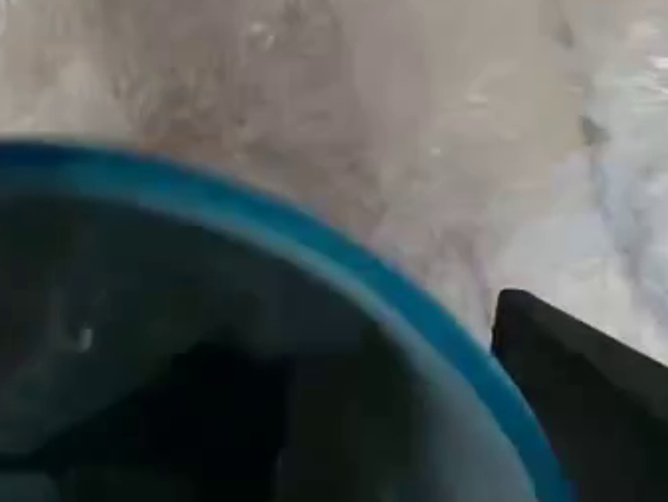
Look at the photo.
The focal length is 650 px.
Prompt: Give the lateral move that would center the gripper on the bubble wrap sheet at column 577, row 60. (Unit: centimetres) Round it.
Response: It's 5 cm right.

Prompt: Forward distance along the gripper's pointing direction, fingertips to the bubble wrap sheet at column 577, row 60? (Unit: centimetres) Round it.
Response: 5 cm in the pointing direction.

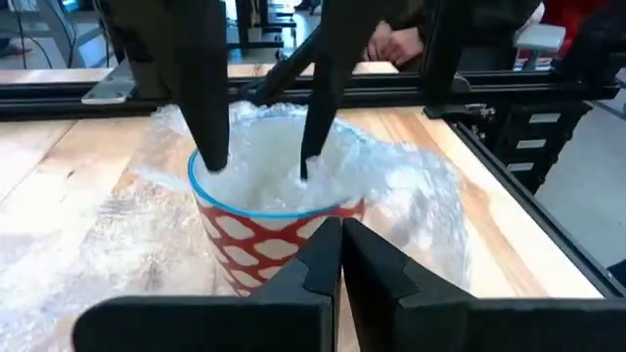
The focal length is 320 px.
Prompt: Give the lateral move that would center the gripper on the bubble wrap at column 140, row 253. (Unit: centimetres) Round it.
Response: It's 14 cm left.

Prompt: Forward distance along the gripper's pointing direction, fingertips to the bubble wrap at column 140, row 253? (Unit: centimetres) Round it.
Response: 10 cm in the pointing direction.

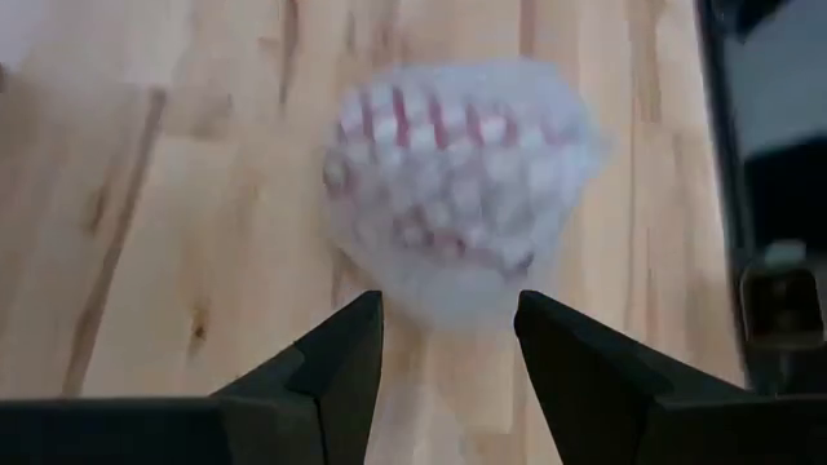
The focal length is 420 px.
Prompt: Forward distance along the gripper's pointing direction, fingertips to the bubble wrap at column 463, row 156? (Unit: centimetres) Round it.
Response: 8 cm in the pointing direction.

